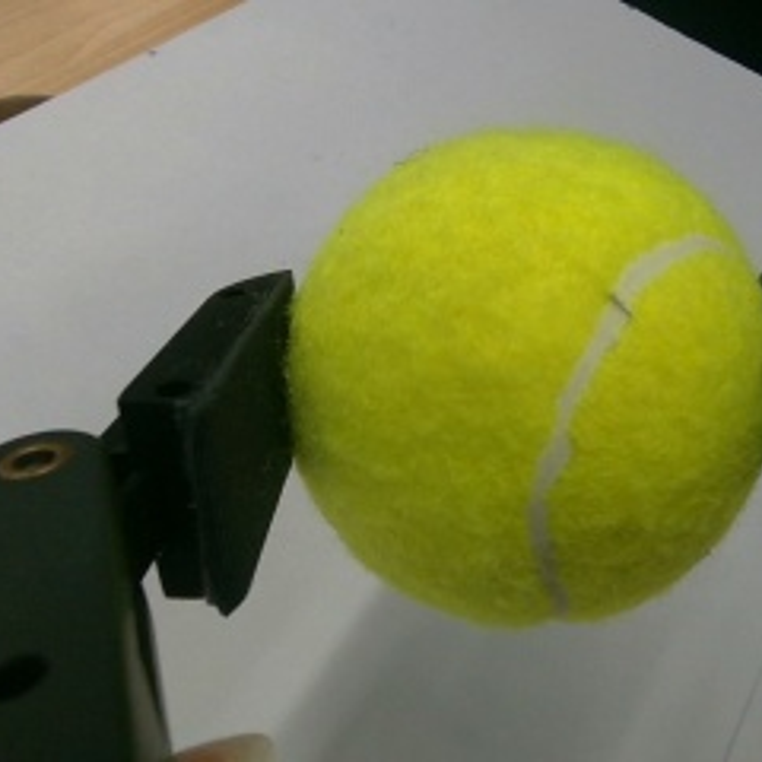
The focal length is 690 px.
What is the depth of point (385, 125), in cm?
27.6
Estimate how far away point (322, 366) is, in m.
0.073
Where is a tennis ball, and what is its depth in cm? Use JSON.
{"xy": [531, 354], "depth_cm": 6.2}
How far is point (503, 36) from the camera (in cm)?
32.3
